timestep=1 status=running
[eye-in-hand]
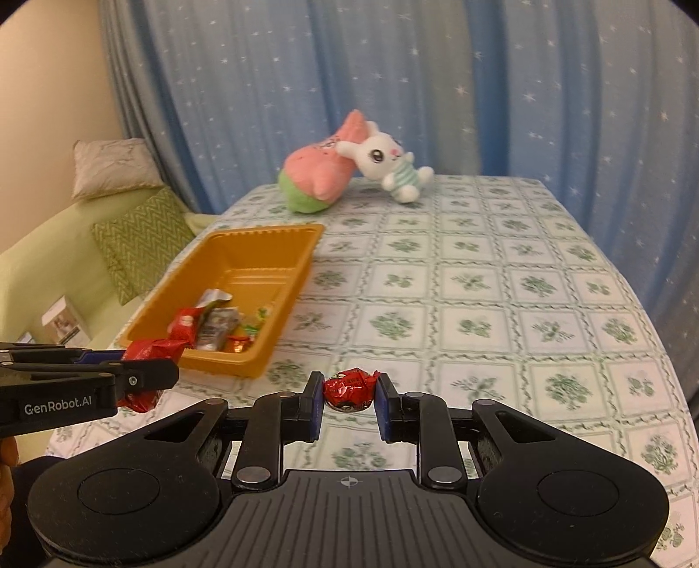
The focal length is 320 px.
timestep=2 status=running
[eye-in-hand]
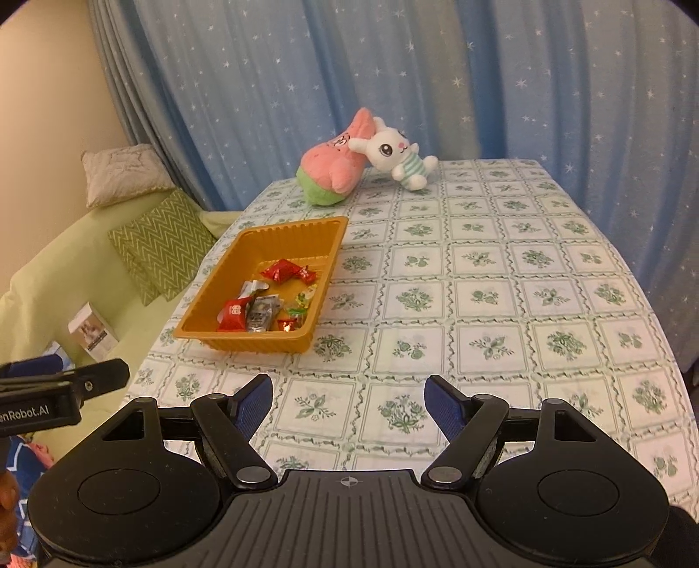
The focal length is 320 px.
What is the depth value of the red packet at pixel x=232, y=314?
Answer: Looks like 449 millimetres.
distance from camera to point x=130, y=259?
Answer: The depth is 1170 millimetres.
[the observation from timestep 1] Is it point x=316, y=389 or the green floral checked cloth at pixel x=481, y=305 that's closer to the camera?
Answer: It looks like point x=316, y=389 is nearer.
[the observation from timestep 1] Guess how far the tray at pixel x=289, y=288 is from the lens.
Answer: Maybe 369 millimetres.
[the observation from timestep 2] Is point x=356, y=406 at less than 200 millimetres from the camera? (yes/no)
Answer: No.
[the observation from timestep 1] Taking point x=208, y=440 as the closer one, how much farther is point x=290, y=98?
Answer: 821 millimetres farther.
